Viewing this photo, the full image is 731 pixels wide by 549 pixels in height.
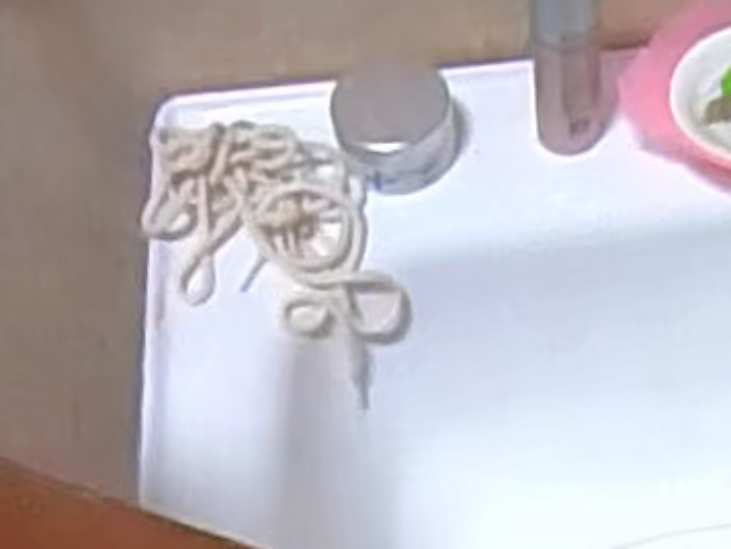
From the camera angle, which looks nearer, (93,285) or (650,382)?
(650,382)

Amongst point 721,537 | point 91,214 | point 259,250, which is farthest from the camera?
point 91,214

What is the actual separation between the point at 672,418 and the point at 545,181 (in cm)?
14.3

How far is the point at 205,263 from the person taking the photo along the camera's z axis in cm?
67.6

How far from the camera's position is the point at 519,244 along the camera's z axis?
2.230ft

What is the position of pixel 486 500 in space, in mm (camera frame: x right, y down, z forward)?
(65, 122, 729)

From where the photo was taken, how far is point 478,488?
0.730 metres

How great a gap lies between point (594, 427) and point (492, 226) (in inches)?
4.85

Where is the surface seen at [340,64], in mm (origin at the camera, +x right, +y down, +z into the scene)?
(-12, -109, 710)

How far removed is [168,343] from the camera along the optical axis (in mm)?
672

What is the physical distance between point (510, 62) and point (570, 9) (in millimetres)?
112

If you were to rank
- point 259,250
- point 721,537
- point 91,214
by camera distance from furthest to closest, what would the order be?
point 91,214
point 259,250
point 721,537

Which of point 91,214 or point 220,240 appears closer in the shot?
point 220,240

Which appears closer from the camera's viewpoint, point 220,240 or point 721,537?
point 721,537

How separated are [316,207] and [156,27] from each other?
0.403ft

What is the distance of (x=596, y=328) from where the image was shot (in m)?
0.691

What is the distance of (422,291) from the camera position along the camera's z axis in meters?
0.696

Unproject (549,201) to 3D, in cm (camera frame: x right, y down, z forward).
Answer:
(9.2, -3.7, 67.4)

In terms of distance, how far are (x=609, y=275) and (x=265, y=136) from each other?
0.605 ft

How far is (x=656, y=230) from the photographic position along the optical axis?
2.167 feet

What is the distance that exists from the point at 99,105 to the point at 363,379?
20.6cm

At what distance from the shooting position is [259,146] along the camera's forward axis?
2.227 ft

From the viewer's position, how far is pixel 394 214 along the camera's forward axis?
68.3cm
